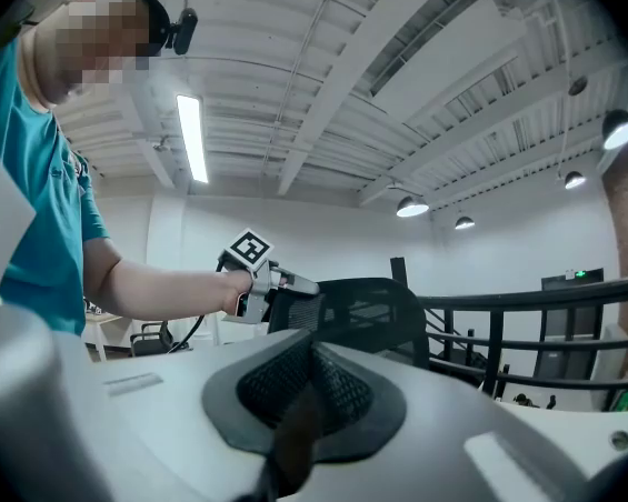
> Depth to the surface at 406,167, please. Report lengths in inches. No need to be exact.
105 in or so.
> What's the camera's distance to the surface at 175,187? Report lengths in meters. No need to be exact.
Approximately 2.43 m.
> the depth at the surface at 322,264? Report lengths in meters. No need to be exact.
Looks like 3.16 m.
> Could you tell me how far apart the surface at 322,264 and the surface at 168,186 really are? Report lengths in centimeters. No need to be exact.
Looks like 323 cm.
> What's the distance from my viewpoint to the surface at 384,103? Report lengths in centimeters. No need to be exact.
157 cm or so.
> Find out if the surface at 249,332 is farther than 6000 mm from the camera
No.
